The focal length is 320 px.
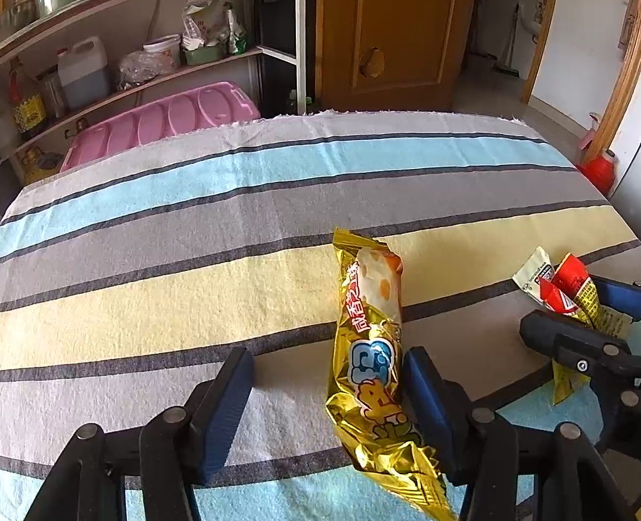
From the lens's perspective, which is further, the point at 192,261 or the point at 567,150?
the point at 567,150

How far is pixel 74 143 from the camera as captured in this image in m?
0.667

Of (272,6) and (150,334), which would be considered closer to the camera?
(150,334)

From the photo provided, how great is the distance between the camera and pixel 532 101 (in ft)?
5.914

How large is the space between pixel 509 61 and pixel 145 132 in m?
3.460

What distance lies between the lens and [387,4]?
81.8cm

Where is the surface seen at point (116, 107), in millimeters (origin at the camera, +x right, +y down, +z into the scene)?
(-660, -498, 774)

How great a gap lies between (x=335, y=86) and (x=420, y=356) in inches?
43.05

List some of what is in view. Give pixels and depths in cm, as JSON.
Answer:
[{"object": "striped bench", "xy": [179, 240], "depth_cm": 16.4}, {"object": "gold snack wrapper", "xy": [375, 373], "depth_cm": 10.3}]

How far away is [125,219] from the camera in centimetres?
17.7

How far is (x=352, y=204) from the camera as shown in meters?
0.183

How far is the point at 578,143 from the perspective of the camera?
1527mm

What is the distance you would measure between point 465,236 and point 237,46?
3.426ft

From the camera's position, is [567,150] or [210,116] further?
[567,150]

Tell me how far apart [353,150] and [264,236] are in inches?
4.09

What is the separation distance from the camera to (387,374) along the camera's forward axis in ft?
0.340

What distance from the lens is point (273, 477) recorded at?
9.2 centimetres

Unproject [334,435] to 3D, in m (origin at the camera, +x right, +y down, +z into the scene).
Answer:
(0.005, 0.064, 0.103)
